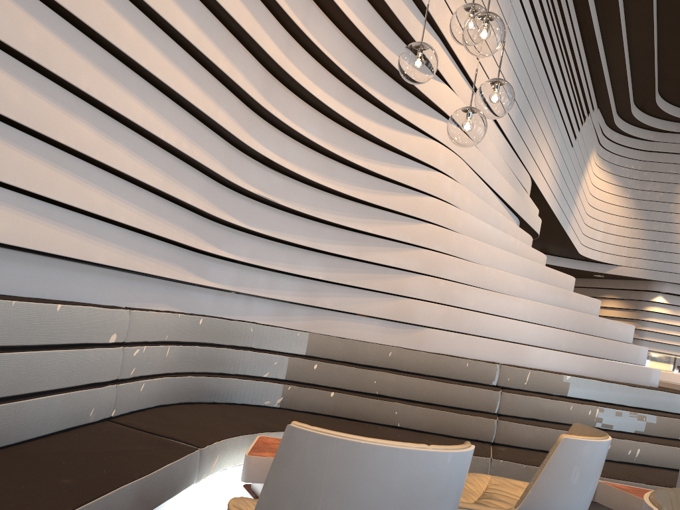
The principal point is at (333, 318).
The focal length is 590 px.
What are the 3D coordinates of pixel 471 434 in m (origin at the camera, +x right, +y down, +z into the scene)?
(0.93, 0.78, 3.93)

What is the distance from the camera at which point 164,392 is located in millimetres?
3238

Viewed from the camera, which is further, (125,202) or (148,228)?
(148,228)

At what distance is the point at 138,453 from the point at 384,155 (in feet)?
7.86

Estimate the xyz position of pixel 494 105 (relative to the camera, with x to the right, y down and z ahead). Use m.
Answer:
(0.68, -0.90, 2.48)

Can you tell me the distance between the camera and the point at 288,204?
3441 mm

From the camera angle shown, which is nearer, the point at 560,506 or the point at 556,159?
the point at 560,506

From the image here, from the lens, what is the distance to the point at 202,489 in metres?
2.92

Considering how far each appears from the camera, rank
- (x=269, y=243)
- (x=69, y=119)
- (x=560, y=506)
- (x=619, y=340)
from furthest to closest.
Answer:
(x=619, y=340) > (x=269, y=243) > (x=560, y=506) > (x=69, y=119)

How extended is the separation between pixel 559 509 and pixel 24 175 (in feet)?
7.19

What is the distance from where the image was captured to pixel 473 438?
12.9 ft

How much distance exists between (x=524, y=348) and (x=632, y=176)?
26.5 ft

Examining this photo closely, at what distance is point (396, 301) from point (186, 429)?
1.81 meters

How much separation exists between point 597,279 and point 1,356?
1183 cm

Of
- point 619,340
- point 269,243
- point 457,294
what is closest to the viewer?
point 269,243

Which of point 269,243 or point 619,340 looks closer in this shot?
point 269,243

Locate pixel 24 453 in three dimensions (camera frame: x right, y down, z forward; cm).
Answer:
(-108, 48, 206)

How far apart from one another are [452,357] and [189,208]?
216 cm

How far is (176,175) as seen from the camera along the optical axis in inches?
103

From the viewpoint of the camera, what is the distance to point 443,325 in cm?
421

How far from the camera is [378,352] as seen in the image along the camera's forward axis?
4.07 meters

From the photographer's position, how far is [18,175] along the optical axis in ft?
5.98

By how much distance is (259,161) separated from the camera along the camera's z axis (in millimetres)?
3231
